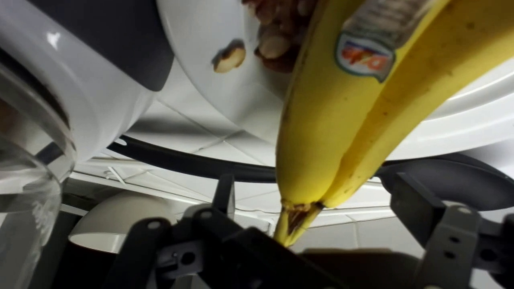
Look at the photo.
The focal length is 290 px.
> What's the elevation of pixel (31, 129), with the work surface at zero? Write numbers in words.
Seven centimetres.
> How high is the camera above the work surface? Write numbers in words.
Twelve centimetres.
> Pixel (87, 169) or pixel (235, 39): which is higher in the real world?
Pixel (235, 39).
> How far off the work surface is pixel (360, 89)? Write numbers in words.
Five centimetres.
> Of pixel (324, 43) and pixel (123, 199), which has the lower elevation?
Pixel (123, 199).
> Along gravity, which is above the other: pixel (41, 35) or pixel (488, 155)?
Pixel (41, 35).
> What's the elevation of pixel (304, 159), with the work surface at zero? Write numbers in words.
Six centimetres.
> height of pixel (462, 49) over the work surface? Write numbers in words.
Five centimetres.
